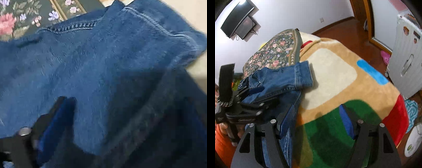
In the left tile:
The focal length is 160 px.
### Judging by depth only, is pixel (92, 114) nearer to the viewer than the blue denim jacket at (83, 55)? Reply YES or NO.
YES.

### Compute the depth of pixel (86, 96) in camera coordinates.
14.3 cm.

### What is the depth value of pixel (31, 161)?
6.0 cm.

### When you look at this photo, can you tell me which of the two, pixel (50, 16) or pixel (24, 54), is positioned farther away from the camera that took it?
Pixel (50, 16).

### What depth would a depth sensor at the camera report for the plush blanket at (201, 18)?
16.1 cm.

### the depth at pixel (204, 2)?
16.4 cm.

